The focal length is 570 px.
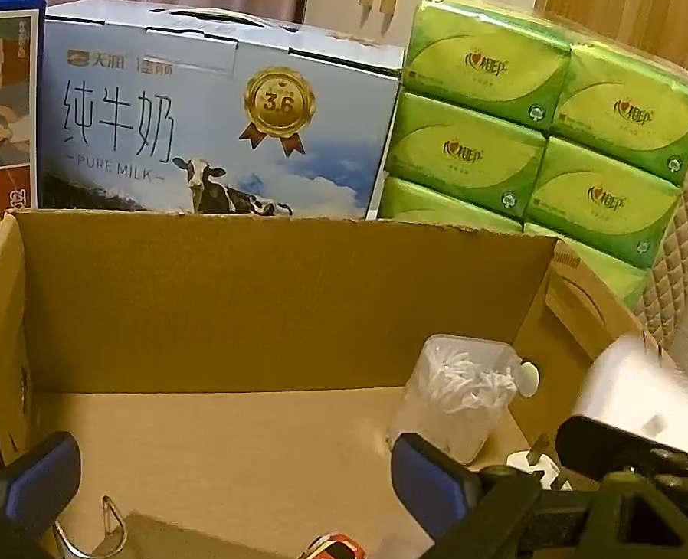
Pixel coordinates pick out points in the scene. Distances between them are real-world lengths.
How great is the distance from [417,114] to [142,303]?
292 millimetres

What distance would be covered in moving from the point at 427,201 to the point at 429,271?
0.18m

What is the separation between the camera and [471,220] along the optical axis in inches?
19.56

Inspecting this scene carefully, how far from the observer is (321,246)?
30.4 cm

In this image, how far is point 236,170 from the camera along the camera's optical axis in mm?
377

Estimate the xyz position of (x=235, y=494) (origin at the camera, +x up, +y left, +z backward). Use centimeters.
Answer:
(-11.7, 5.6, -29.1)

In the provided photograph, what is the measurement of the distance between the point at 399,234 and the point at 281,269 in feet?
0.22

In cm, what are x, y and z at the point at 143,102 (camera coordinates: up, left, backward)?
(12.2, 13.2, -35.7)

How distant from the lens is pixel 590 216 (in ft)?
1.52

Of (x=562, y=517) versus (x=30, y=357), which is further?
(x=30, y=357)

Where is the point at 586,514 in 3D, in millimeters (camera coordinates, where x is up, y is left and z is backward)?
(-40, -44, -87)

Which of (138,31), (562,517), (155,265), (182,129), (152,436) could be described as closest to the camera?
(562,517)

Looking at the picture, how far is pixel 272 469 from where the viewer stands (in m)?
0.31

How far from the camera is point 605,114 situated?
0.42 metres

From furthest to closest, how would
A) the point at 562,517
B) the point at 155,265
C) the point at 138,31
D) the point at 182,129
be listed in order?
the point at 182,129, the point at 138,31, the point at 155,265, the point at 562,517

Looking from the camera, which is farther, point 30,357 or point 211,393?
point 211,393

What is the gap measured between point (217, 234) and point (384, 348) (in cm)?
13.9

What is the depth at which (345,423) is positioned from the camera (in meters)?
0.35

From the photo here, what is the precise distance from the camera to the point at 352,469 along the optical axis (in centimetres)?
32.5

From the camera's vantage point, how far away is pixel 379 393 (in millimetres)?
384

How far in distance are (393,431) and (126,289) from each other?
17.9 cm

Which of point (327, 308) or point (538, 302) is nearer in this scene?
point (327, 308)

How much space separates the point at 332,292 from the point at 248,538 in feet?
0.47
